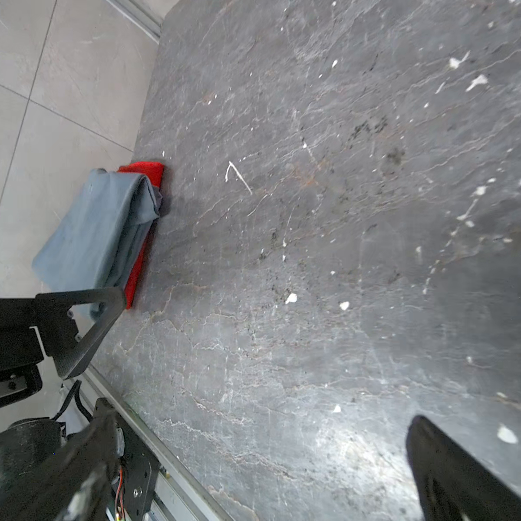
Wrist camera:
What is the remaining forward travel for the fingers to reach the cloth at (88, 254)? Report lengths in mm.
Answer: approx. 343mm
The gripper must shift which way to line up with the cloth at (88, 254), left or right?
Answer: left
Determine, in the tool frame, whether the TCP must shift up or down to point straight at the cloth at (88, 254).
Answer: down
